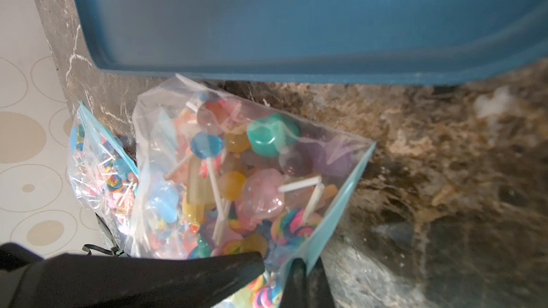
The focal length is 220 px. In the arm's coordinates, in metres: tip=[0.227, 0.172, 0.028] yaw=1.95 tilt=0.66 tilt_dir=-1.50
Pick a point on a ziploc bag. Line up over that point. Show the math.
Ziploc bag: at (214, 144)
Spot straight below the gripper: (331, 241)
Error right in the image ≈ -0.055 m
Error up in the image ≈ 0.045 m
Image right, in the arm's axes = (cos(yaw), sin(yaw)) = (cos(1.95), sin(1.95)) = (-0.370, 0.929)
Image up, in the arm's axes = (-sin(yaw), cos(yaw)) = (-0.929, -0.370)
Move = error right · image right + error up · image up = -0.055 · (-0.370, 0.929) + 0.045 · (-0.929, -0.370) = (-0.021, -0.068) m
Target = tip + move = (0.227, 0.172) + (-0.021, -0.068) = (0.206, 0.104) m
Length of the move = √((-0.021)² + (-0.068)²) = 0.071 m
Already lined up (within 0.02 m)? 0.071 ≥ 0.02, so no
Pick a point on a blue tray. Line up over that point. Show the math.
Blue tray: at (386, 18)
Spot straight below the gripper: (331, 241)
Error right in the image ≈ 0.020 m
Error up in the image ≈ 0.092 m
Image right, in the arm's axes = (cos(yaw), sin(yaw)) = (cos(1.95), sin(1.95)) = (-0.370, 0.929)
Image up, in the arm's axes = (-sin(yaw), cos(yaw)) = (-0.929, -0.370)
Move = error right · image right + error up · image up = 0.020 · (-0.370, 0.929) + 0.092 · (-0.929, -0.370) = (-0.093, -0.015) m
Target = tip + move = (0.227, 0.172) + (-0.093, -0.015) = (0.134, 0.157) m
Length of the move = √((-0.093)² + (-0.015)²) = 0.094 m
Already lined up (within 0.02 m)? 0.094 ≥ 0.02, so no
